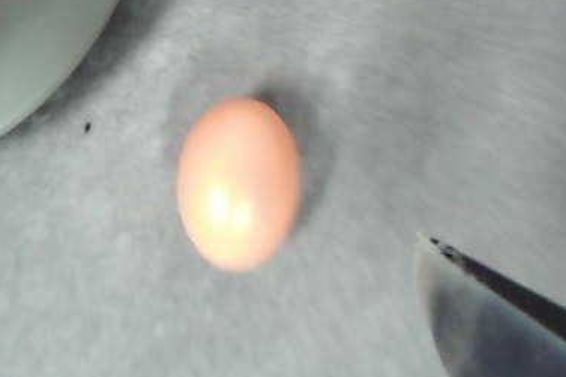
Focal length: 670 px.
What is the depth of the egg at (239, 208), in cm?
23.1
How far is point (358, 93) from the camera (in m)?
0.254
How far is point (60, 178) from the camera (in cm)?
27.6
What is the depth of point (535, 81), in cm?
24.0
